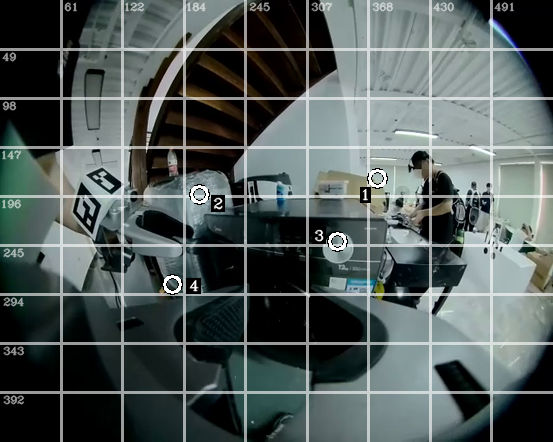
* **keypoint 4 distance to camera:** 32 inches.
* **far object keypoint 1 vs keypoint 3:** Keypoint 1.
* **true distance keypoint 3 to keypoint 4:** 47 inches.
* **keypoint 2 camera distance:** 28 inches.
